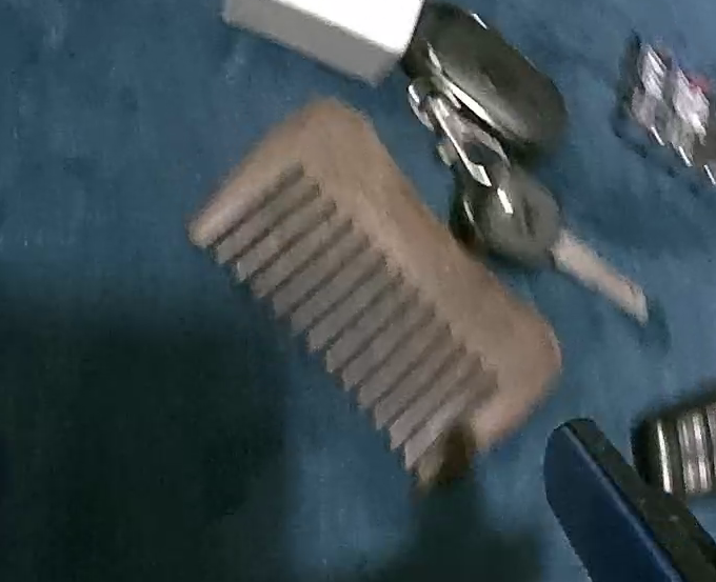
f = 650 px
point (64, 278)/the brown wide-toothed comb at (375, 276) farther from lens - the brown wide-toothed comb at (375, 276)
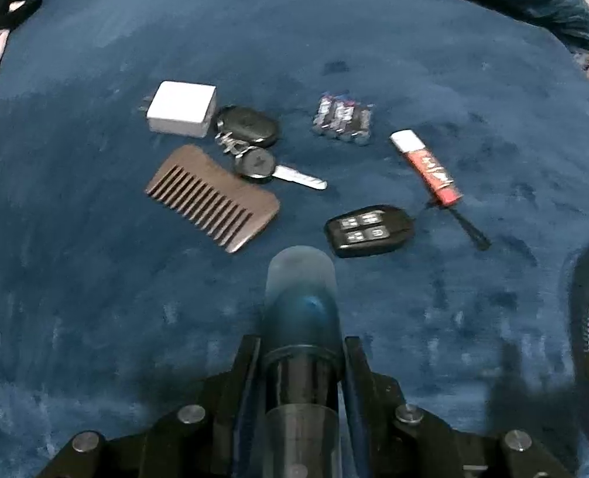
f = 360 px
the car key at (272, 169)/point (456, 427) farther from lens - the car key at (272, 169)
